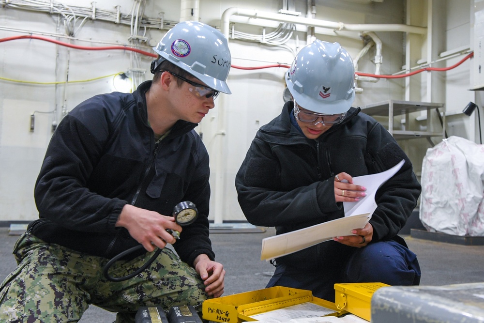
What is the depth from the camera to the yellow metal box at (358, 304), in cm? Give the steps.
Edges: (334, 286), (389, 286)
Physical size across the line of sight ≈ 14.4 cm
Size in the image = 389 − 334 = 55 px
Focal length ≈ 420 px
Depth = focal length × physical size / size in the image = 420 × 14.4 / 55 = 110.0 cm
